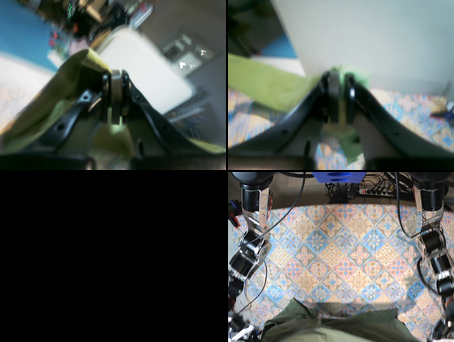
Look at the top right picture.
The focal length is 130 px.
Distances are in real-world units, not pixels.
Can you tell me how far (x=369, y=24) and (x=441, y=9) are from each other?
18.8 centimetres

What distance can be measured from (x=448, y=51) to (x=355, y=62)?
0.311 m

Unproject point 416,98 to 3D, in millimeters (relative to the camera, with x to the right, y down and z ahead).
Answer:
(324, 59, 552)

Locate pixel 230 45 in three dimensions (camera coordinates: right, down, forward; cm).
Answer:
(-134.2, -48.3, 153.7)

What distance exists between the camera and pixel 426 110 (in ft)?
1.673

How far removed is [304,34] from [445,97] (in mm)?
630

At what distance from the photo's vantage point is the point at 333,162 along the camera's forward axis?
42.1 centimetres

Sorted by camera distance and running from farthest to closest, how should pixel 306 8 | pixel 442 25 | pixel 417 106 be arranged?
1. pixel 417 106
2. pixel 306 8
3. pixel 442 25

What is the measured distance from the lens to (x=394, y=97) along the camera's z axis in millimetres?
571

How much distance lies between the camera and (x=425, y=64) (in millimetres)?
457

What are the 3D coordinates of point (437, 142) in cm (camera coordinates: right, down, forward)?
(32.1, 19.0, 43.0)

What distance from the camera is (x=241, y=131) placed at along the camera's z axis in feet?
1.739

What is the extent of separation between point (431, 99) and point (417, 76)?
0.421ft

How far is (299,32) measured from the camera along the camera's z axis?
0.531 metres

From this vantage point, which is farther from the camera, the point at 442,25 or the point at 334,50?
the point at 334,50

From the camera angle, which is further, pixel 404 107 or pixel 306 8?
pixel 404 107

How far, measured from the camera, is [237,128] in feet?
1.774

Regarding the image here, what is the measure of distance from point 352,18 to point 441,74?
1.215 ft

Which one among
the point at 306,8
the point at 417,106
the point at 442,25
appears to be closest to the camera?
the point at 442,25

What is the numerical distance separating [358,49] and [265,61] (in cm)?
71.3

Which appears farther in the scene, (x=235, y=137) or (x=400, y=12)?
(x=235, y=137)

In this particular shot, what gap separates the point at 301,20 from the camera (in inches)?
19.15

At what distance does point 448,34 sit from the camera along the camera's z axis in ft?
1.206
